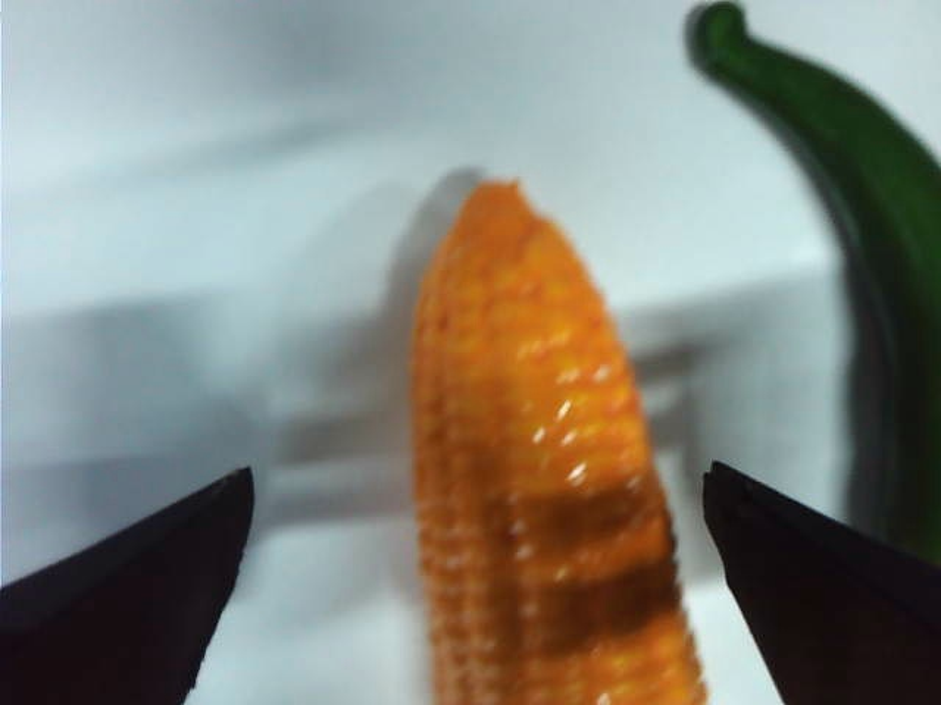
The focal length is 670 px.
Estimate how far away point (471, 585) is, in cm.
11.3
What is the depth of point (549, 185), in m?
0.15
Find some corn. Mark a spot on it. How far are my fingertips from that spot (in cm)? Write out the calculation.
Where the fingertips would meet: at (481, 488), depth ≈ 13.3 cm
Corn: at (544, 501), depth ≈ 10.8 cm
Ahead = object depth - fingertip depth = 10.8 - 13.3 = -2.5 cm
Right of the fingertips ≈ 1.0 cm
Down from the fingertips ≈ -0.3 cm
Total distance = sqrt(ahead^2 + right^2 + down^2) = sqrt((-2.5)^2 + 1.0^2 + (-0.3)^2) = 2.7 cm
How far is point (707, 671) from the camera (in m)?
0.16
